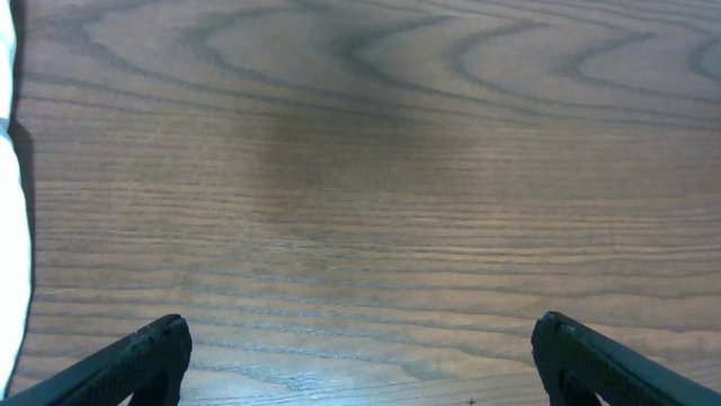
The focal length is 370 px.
how far r the fingers from the white cloth at (14, 215)
Measure in millimeters. Tell me briefly.
About 253 mm.

